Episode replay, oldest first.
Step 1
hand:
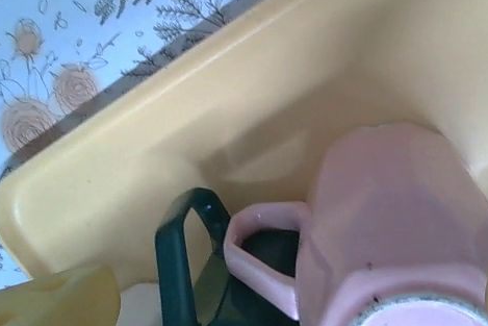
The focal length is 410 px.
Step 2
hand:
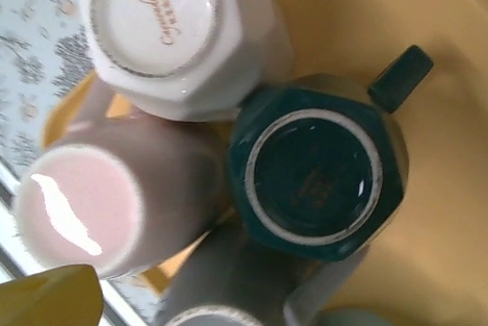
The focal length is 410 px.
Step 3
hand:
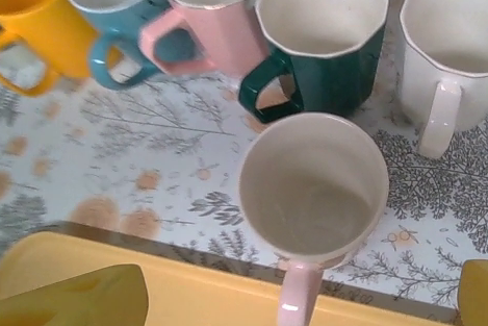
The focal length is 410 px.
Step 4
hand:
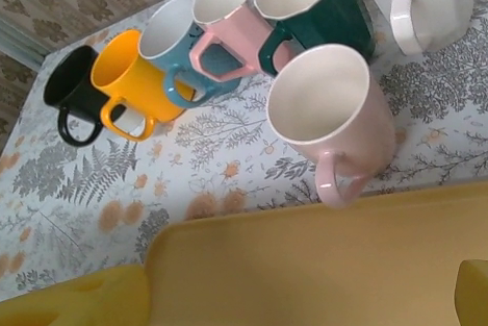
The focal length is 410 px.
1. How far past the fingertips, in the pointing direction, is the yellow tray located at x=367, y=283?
15.6 cm.
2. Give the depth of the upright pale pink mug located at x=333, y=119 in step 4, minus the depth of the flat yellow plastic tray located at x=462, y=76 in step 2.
10.1 cm.
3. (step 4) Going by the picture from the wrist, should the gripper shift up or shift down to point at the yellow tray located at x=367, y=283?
Down.
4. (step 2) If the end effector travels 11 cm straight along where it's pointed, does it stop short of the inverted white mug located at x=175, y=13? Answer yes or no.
No.
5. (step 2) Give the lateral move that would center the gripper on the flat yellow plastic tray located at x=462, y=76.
9.9 cm to the right.
